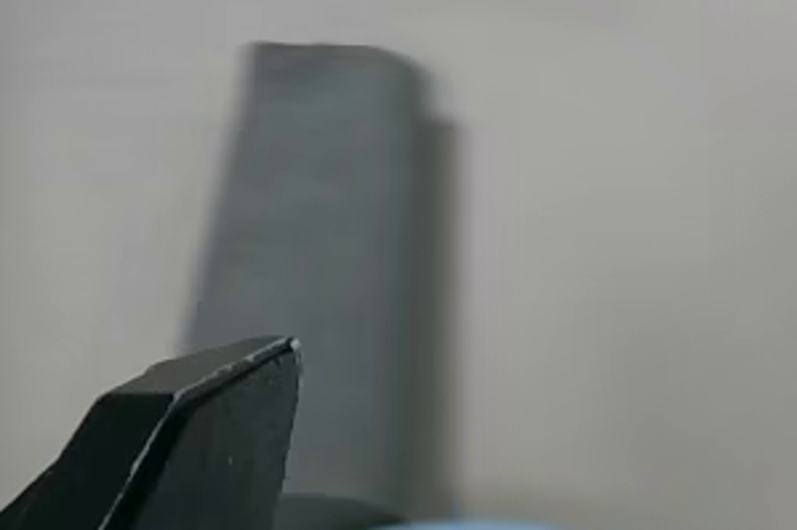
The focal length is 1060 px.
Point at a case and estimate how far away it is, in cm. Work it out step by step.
Pixel: (310, 262)
Edge pixels: (193, 294), (449, 297)
Size in the image = √((449 − 193)² + (297 − 294)²) = 256 px
Actual size ≈ 6.6 cm
Depth = focal length × actual size / size in the image = 1060 × 6.6 / 256 = 27.3 cm
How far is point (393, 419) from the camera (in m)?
0.242
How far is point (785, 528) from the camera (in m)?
0.251
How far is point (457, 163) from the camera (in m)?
0.316
